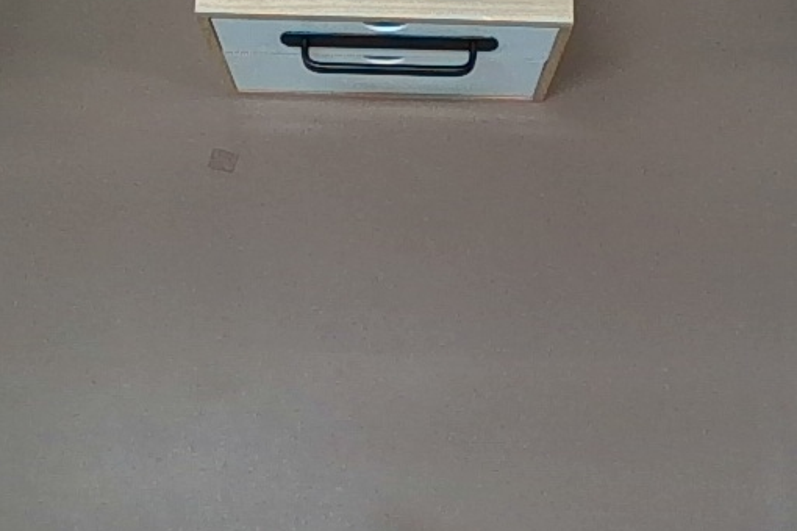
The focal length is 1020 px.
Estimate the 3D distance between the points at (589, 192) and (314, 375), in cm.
35.1
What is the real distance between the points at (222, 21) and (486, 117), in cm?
32.7
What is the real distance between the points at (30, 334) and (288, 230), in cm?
28.5
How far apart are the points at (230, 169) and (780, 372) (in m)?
0.609
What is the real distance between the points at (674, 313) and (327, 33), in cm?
46.3
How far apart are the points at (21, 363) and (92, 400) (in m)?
0.084
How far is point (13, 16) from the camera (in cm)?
117.1
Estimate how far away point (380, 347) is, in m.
1.046
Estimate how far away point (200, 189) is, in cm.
110.1
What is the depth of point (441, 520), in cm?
99.2
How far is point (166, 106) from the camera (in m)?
1.132
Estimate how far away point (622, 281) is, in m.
1.067
